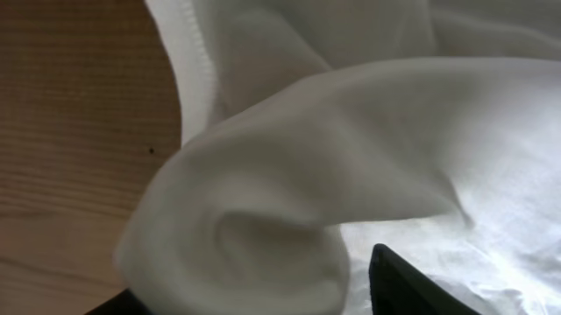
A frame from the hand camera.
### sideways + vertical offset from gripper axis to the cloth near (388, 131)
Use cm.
right: 5cm, up: 3cm

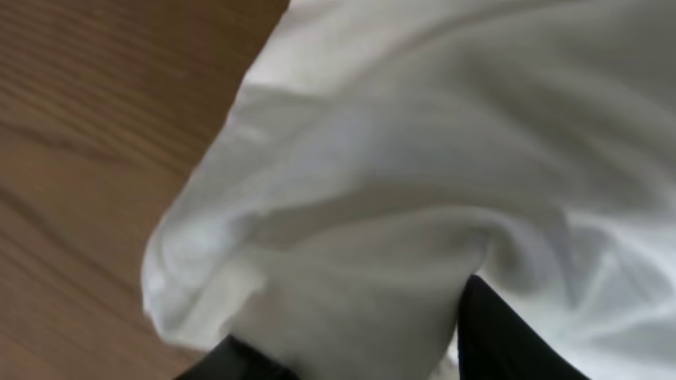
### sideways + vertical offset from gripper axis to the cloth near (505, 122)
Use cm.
right: 4cm, up: 2cm

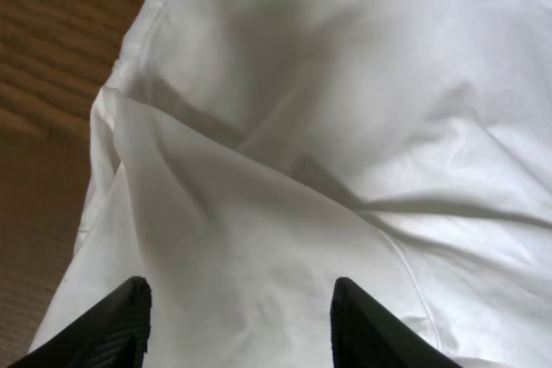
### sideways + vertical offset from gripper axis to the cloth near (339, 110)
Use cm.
right: 6cm, up: 1cm

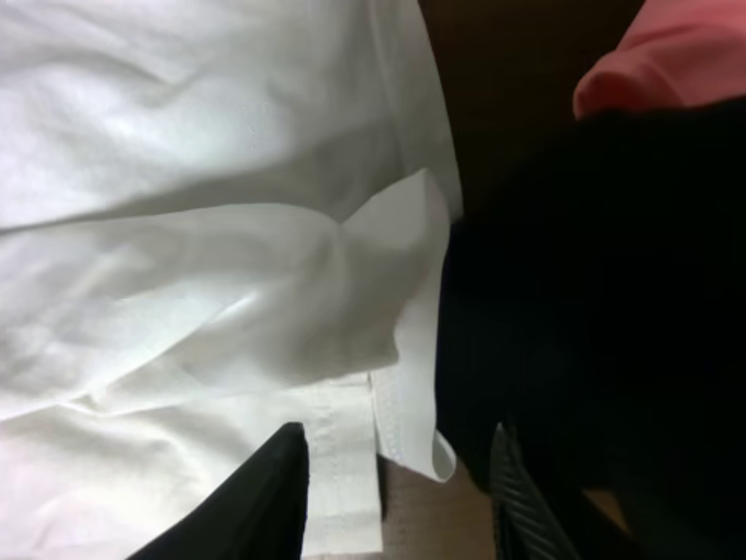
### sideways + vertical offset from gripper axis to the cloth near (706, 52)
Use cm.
right: 9cm, up: 7cm

